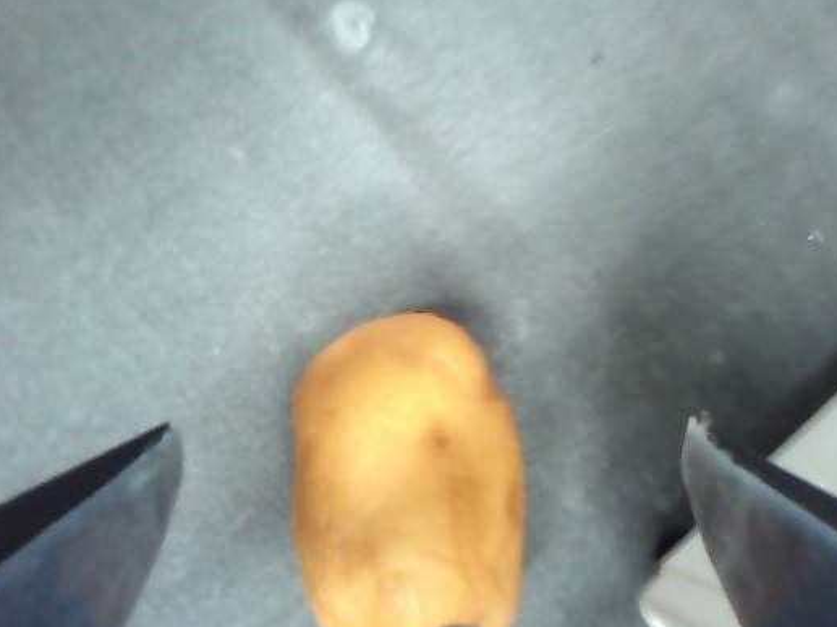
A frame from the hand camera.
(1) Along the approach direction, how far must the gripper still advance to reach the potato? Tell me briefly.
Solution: Approx. 1.9 cm.
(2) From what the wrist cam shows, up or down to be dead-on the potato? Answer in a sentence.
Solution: The gripper should go down.
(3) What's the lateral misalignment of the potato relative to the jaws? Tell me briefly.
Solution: About 0.8 cm left, I think.
